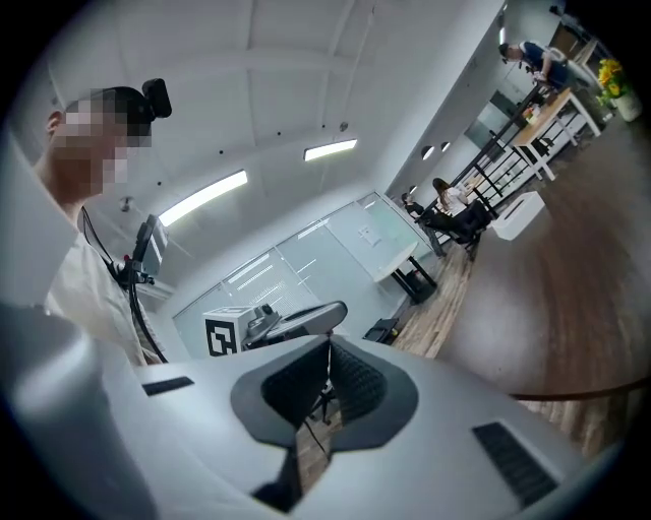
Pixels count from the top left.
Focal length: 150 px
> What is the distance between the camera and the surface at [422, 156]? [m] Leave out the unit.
3.95
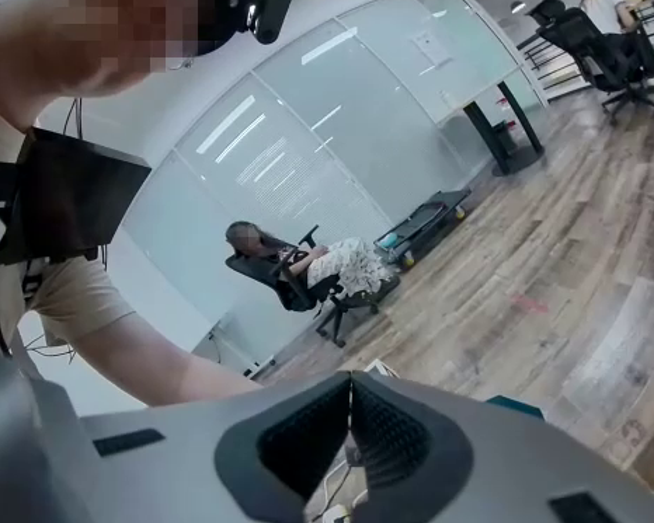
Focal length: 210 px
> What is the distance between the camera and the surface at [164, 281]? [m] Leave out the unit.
2.23
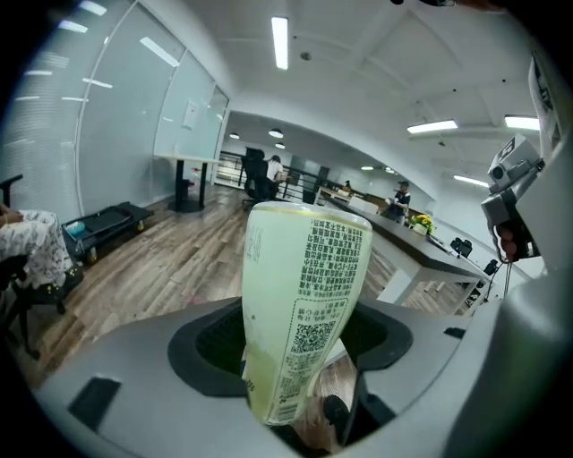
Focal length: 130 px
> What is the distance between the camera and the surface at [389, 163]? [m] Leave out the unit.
3.67
